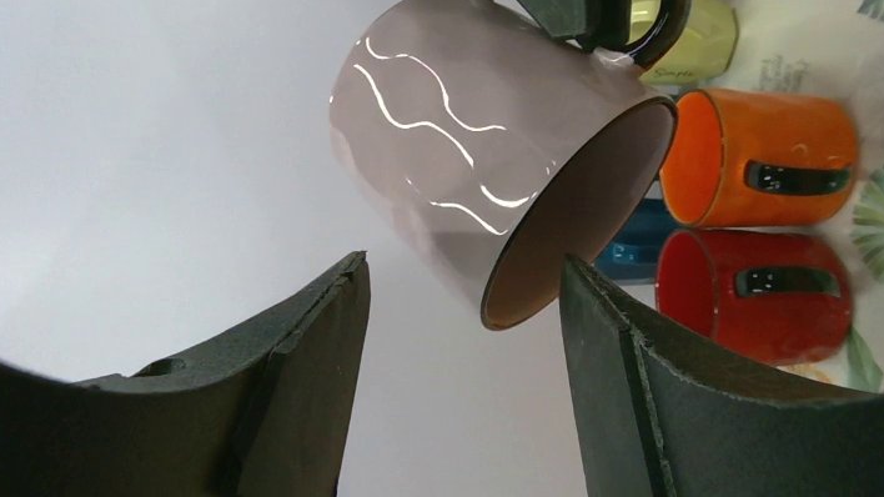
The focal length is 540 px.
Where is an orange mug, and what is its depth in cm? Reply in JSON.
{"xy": [758, 169], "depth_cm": 28.6}
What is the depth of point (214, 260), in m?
0.590
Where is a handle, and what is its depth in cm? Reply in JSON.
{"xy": [644, 50], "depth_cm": 14.9}
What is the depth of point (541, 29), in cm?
16.8
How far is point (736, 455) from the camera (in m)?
0.054
